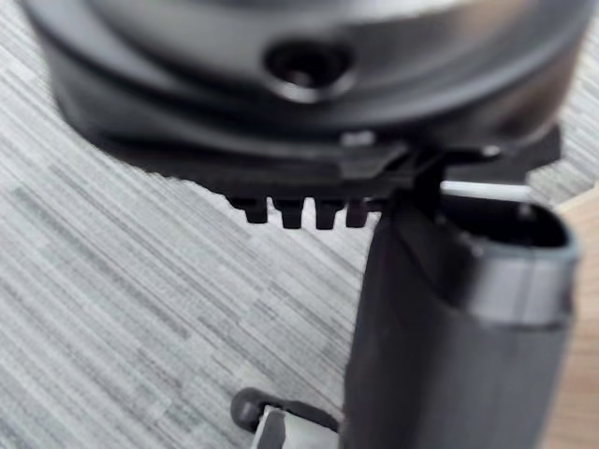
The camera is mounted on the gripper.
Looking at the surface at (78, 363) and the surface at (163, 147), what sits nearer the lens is the surface at (163, 147).
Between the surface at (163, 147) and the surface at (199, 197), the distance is 598 mm.
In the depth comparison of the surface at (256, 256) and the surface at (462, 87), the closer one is the surface at (462, 87).
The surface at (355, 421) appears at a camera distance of 65 mm.
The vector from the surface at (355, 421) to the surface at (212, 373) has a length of 513 mm.
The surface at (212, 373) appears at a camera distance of 503 mm.
